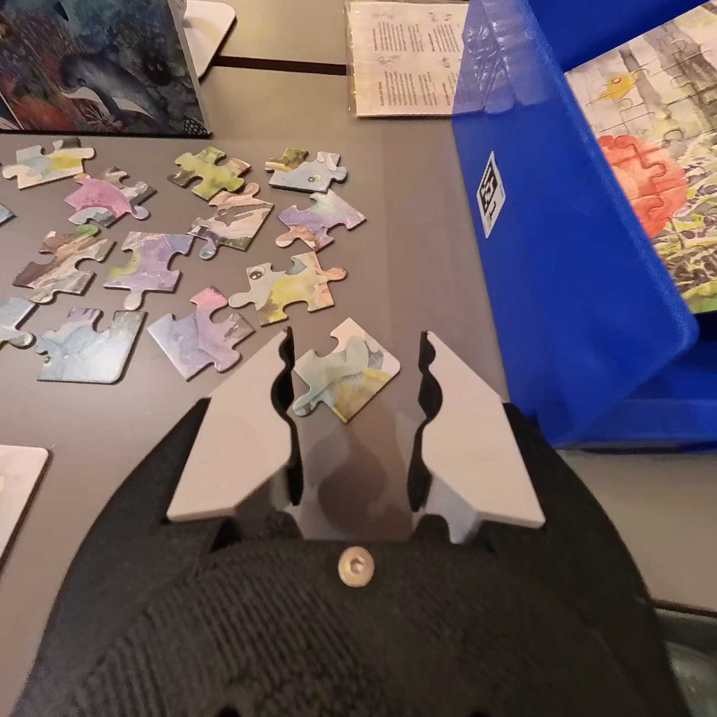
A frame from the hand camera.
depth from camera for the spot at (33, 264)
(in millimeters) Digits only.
197
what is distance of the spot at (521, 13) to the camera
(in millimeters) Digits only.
130
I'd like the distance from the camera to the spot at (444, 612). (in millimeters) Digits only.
45
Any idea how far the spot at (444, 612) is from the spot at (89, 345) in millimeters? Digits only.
217
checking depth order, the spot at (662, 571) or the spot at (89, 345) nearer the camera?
spot at (662, 571)
